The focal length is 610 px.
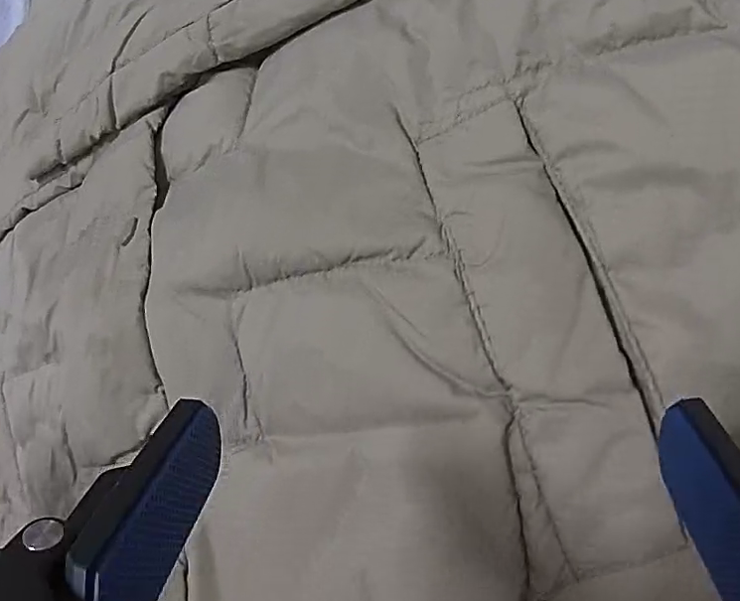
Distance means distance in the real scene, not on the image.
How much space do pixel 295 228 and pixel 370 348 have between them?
5.2cm

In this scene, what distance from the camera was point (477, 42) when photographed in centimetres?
18.5

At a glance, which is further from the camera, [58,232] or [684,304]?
[58,232]

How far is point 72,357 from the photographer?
284mm

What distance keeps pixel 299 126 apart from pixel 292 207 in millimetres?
32

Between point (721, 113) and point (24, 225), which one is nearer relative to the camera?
point (721, 113)

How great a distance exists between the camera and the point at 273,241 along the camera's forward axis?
0.716 feet

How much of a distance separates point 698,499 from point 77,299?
0.28 metres

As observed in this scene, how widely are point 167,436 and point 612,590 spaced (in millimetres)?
127

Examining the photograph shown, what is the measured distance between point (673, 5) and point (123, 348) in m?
0.26

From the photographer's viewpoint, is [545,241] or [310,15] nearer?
[545,241]

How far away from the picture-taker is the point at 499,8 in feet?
0.59

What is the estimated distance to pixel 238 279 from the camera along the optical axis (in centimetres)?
22.6

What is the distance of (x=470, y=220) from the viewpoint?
18.0 centimetres

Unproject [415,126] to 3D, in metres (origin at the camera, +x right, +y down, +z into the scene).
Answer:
(0.015, -0.057, 0.196)

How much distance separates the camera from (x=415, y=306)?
187 millimetres

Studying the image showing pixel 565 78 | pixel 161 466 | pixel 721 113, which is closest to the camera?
pixel 161 466

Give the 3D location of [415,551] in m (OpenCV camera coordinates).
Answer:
(0.013, 0.079, 0.180)

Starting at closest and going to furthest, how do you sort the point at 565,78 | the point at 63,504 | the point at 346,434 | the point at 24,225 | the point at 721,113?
1. the point at 721,113
2. the point at 565,78
3. the point at 346,434
4. the point at 63,504
5. the point at 24,225

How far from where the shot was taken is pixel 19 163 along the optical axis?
37.9 centimetres

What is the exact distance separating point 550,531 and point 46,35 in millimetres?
428

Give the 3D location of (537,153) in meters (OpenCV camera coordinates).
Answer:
(0.049, -0.043, 0.173)

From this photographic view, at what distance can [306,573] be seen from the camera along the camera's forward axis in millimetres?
202
